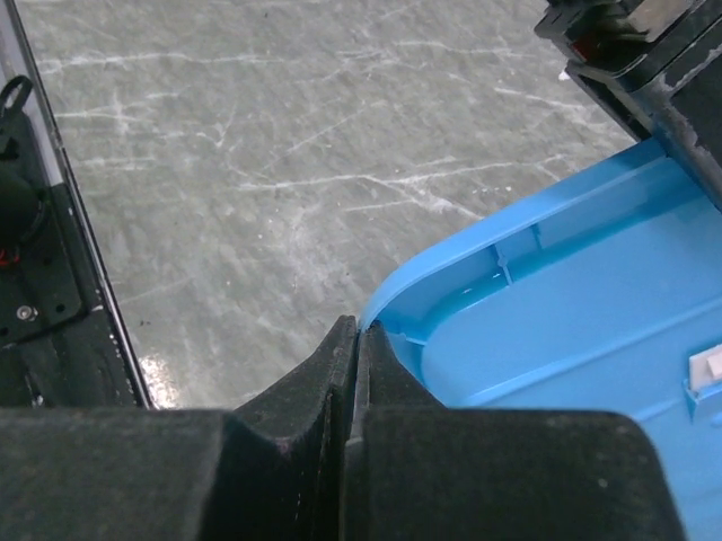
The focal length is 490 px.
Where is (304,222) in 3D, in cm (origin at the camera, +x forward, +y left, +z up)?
(39.7, 4.6, 3.9)

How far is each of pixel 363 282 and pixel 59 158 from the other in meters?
0.276

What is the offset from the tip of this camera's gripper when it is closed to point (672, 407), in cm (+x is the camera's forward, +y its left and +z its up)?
(3.2, -11.9, -3.4)

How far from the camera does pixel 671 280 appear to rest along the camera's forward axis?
16.4 centimetres

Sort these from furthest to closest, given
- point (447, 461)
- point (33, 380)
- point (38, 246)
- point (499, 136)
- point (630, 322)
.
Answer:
point (499, 136) > point (38, 246) > point (33, 380) > point (630, 322) > point (447, 461)

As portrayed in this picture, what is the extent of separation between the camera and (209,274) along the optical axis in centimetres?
38.3

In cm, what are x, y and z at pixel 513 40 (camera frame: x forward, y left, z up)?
(46.1, -14.7, 22.1)

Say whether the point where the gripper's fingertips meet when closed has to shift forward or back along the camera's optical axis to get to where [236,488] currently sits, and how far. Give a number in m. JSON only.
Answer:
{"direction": "back", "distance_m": 0.112}

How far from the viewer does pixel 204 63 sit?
1.468ft

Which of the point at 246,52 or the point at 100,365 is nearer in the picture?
the point at 100,365

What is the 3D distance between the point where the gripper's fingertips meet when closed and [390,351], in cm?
3.7

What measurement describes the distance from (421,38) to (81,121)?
1.027ft

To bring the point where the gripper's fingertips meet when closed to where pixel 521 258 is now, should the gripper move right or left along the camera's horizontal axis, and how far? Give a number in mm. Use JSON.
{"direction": "right", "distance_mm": 51}

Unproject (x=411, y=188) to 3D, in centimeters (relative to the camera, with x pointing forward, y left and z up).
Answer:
(40.9, -4.2, 6.8)

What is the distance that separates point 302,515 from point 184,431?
0.031m

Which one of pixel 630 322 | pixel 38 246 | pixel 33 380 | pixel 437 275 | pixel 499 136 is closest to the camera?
pixel 437 275

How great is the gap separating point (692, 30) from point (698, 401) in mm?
146

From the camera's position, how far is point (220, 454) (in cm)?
3.3

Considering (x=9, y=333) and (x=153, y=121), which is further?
(x=153, y=121)

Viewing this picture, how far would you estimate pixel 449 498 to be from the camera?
0.030 m

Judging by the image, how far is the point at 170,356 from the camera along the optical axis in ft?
1.187

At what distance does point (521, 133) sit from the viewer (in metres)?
0.427

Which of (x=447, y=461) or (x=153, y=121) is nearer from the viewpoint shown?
(x=447, y=461)

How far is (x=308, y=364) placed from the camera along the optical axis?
4.14 inches

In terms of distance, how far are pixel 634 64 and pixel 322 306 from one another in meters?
0.301

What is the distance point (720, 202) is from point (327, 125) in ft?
1.153

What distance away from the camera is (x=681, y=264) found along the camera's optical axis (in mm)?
162
